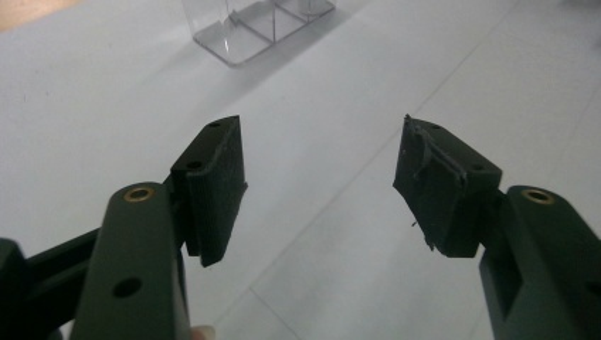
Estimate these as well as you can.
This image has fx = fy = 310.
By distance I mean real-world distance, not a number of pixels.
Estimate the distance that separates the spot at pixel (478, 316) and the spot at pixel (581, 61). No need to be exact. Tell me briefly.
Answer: ~0.25 meters
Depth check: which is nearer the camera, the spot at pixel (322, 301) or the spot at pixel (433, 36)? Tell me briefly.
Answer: The spot at pixel (322, 301) is nearer the lens.
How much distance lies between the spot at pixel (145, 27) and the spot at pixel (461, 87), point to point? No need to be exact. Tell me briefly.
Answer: Close to 0.27 meters.
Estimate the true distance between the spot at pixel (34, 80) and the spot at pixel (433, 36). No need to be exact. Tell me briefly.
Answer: 0.32 meters or so.
